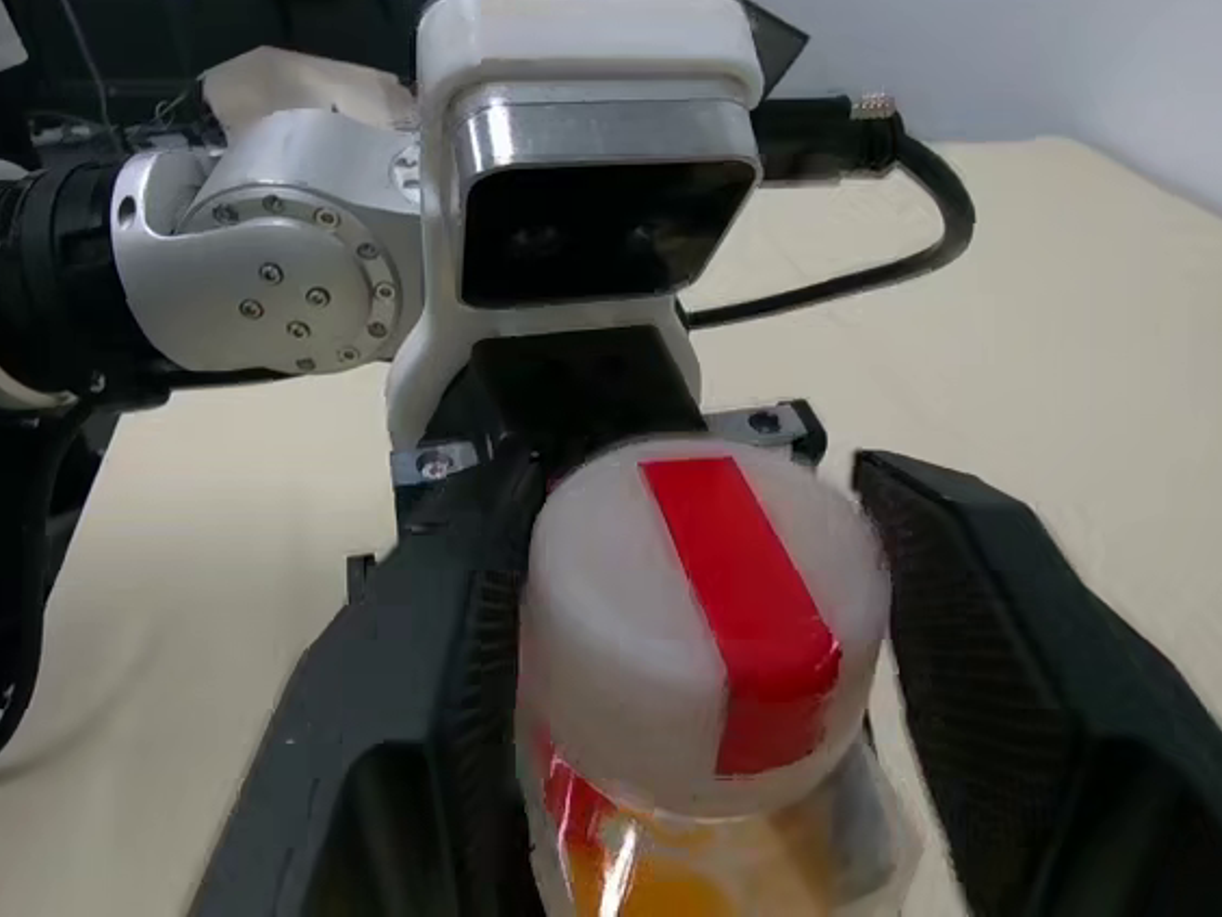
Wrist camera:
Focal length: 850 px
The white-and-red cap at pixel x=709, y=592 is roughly 3.5 cm across.
